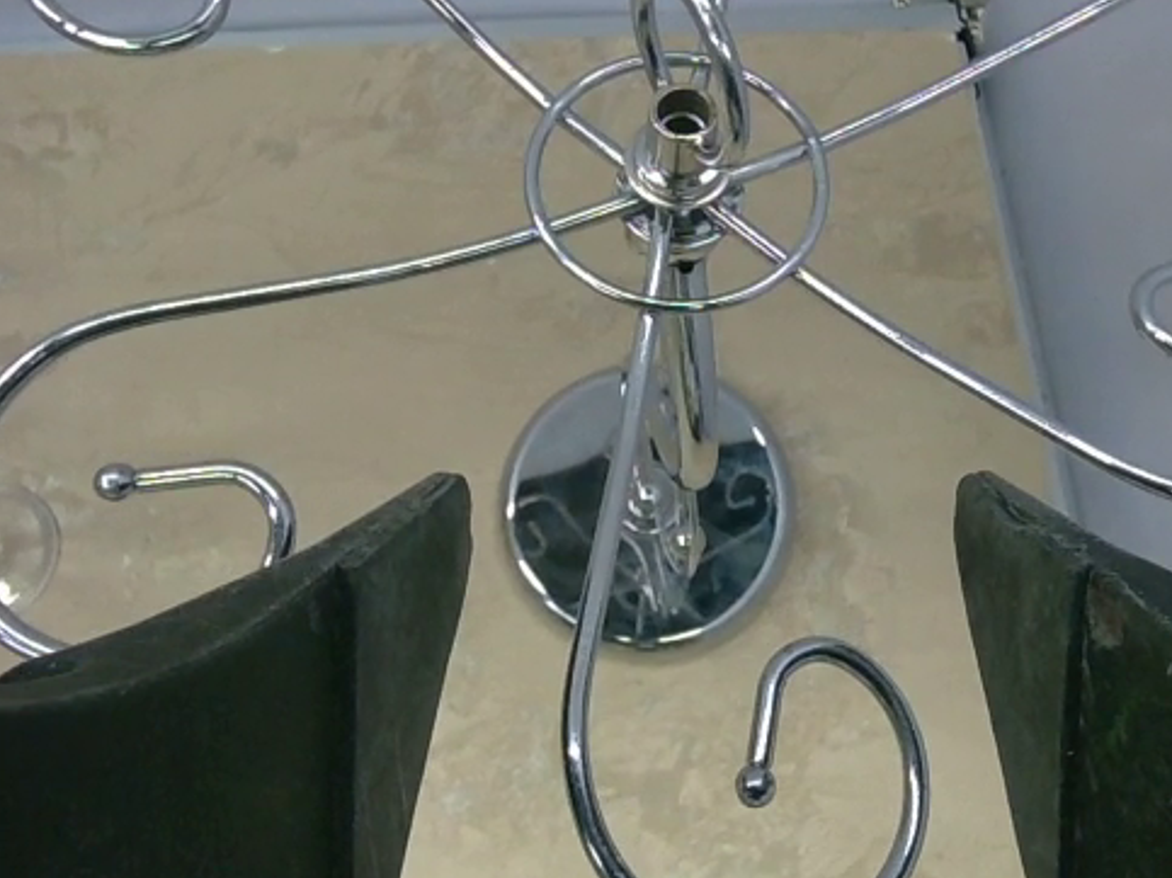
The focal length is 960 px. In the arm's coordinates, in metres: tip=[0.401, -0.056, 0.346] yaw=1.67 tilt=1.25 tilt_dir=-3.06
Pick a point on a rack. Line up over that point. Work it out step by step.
Rack: pixel (685, 430)
Going straight down, the gripper lands at: (668, 668)
Offset right in the image ≈ -0.001 m
Offset up in the image ≈ 0.035 m
Image right, in the arm's axes = (cos(yaw), sin(yaw)) = (cos(1.67), sin(1.67)) = (-0.099, 0.995)
Image up, in the arm's axes = (-sin(yaw), cos(yaw)) = (-0.995, -0.099)
Move = offset right * image right + offset up * image up = -0.001 * (-0.099, 0.995) + 0.035 * (-0.995, -0.099) = (-0.035, -0.004) m
Target = tip + move = (0.401, -0.056) + (-0.035, -0.004) = (0.366, -0.060) m
Length of the move = sqrt((-0.035)^2 + (-0.004)^2) = 0.035 m
Lined up before the move (within 0.02 m)? 0.035 >= 0.02, so no
